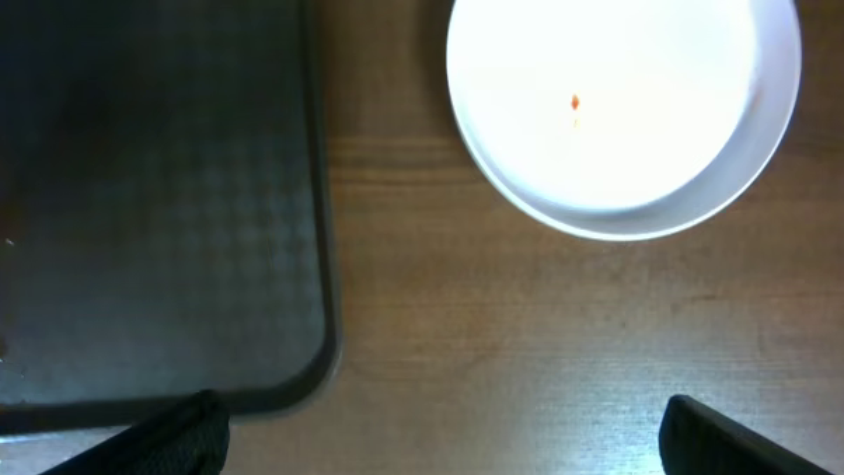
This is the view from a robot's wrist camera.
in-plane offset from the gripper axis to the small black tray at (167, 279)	left 16.5 centimetres, down 5.7 centimetres
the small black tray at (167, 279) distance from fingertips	24.0 centimetres
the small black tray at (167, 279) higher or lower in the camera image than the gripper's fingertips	higher
